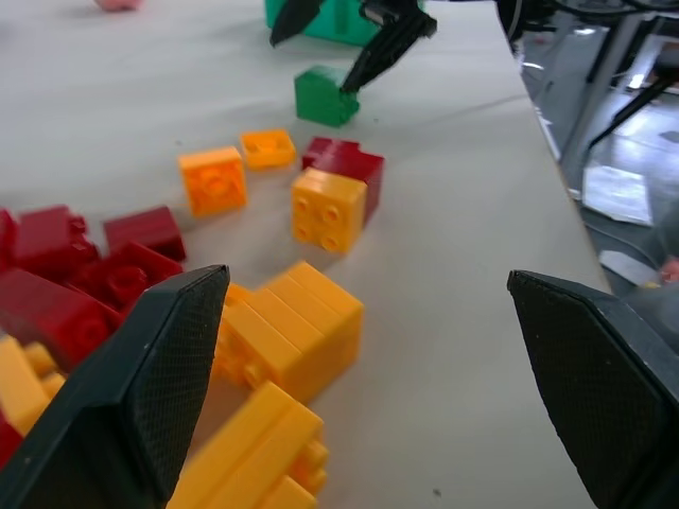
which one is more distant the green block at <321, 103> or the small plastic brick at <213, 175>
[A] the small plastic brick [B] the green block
[B]

